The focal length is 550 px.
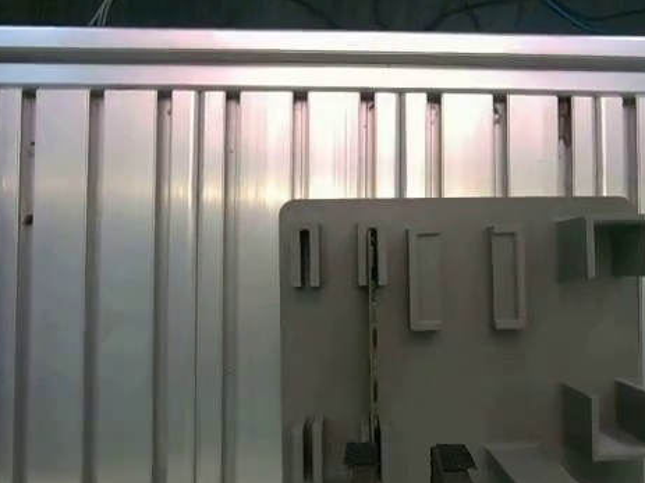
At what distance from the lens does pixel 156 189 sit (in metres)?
0.333

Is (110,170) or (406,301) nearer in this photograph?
(406,301)

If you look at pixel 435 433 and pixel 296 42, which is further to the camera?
pixel 296 42

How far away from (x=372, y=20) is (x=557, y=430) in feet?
3.350

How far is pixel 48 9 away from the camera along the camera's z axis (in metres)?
1.193

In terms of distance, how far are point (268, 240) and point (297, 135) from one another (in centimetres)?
6.5

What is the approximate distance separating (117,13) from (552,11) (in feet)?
2.998

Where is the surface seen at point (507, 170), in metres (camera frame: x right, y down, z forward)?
(0.110, -0.042, 0.321)

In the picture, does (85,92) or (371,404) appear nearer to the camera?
(371,404)

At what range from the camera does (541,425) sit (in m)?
0.304

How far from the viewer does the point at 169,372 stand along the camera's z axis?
0.324 m

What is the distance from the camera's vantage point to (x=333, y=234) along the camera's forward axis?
0.316 m

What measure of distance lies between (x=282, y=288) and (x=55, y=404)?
0.481ft

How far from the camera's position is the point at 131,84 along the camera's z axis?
335 millimetres

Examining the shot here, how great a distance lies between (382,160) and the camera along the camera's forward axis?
12.81 inches

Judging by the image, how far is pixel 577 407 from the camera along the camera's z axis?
0.285 metres

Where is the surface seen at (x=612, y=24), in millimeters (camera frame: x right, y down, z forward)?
(624, -469, 1141)

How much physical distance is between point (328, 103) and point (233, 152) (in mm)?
63

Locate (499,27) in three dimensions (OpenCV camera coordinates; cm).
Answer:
(37.4, -45.4, 114.3)

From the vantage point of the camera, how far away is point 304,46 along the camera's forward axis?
1.083 feet

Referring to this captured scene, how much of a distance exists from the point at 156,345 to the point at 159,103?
5.66 inches
